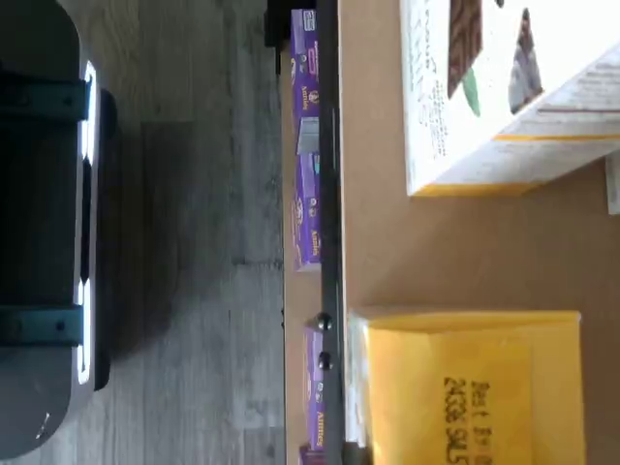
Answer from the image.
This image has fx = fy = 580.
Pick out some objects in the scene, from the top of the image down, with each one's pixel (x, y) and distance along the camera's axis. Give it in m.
- purple box: [304, 50], 0.738 m
- white food box: [501, 96], 0.156 m
- purple box: [306, 207], 0.720 m
- purple box: [314, 375], 0.702 m

